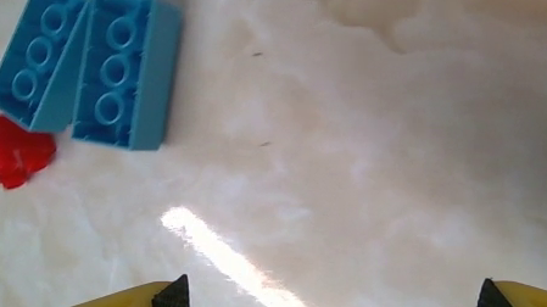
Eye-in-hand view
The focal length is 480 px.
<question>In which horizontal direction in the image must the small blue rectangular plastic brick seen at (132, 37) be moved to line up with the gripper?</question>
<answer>right</answer>
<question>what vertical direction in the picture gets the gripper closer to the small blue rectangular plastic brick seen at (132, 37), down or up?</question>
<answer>up</answer>
